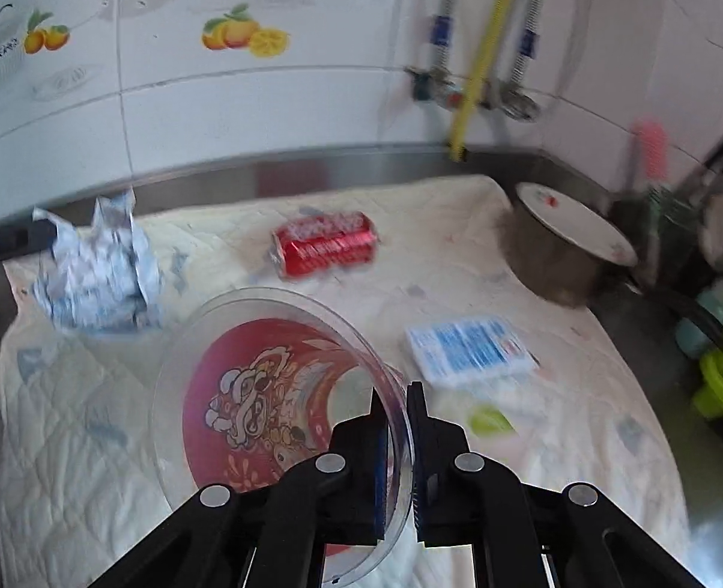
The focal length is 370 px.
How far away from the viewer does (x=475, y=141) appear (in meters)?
0.53

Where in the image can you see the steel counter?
(712, 468)

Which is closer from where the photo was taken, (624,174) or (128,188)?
(128,188)

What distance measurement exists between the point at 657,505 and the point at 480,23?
60.6 cm

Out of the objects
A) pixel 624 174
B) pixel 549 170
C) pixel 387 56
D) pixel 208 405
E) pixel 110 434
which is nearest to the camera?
pixel 208 405

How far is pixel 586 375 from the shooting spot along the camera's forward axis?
343mm

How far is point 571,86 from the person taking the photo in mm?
472

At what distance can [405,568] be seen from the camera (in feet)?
0.67

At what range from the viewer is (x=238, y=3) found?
0.29m

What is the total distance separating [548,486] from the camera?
0.823 feet

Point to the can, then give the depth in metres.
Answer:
(325, 245), 0.391 metres

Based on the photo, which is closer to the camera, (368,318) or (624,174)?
(368,318)

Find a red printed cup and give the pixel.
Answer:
[268, 408]

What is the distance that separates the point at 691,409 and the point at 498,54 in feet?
1.81

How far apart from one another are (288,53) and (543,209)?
398 mm

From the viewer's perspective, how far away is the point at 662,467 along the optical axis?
0.25 metres

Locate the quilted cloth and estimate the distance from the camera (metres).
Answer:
[544,450], 0.278 metres

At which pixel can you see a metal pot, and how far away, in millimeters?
[568,251], 381 millimeters

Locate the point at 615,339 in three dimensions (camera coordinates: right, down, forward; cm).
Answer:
(33.2, 5.9, 39.9)

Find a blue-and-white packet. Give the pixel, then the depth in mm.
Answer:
[469, 351], 309 mm

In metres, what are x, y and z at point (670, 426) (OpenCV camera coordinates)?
(0.354, 0.154, 0.295)

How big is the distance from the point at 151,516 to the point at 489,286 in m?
0.44

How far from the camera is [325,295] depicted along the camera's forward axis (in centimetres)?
41.1
